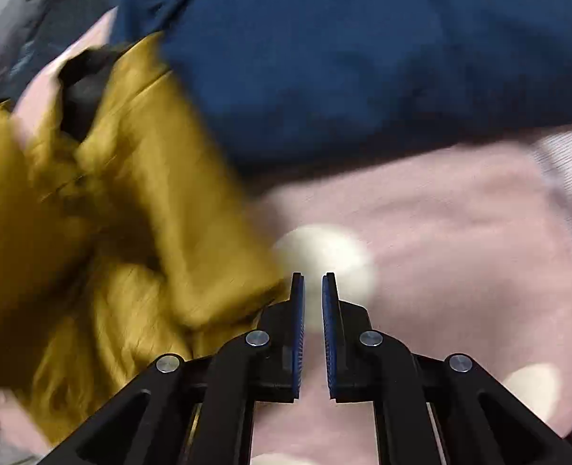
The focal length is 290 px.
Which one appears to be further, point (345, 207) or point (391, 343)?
point (345, 207)

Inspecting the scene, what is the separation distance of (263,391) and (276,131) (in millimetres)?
126

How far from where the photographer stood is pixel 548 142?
117mm

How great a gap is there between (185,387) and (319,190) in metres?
0.127

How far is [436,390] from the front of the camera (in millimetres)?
63

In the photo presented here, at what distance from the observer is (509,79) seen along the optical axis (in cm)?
10.3

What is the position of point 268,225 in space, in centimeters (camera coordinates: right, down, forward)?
(-1.1, -0.4, 17.5)

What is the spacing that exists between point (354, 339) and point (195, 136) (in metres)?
0.118

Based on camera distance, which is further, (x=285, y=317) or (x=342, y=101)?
(x=342, y=101)

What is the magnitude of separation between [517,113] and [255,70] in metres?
0.152

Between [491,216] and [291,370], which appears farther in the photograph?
[491,216]

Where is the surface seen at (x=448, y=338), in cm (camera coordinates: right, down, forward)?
(8.3, 5.8, 12.8)

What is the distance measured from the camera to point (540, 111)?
0.350 ft

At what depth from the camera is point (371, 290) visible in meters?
0.143

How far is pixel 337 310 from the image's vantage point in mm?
95

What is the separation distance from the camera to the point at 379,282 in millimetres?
142

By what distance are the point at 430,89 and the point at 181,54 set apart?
15.6cm

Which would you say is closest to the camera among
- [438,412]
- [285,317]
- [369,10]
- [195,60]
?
[438,412]

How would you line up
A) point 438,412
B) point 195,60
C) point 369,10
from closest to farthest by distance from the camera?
1. point 438,412
2. point 369,10
3. point 195,60

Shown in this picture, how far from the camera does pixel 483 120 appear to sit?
124 mm

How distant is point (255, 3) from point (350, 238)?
6.14 inches

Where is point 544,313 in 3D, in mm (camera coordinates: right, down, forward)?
(145, 51, 113)

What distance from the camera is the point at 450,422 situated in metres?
0.052
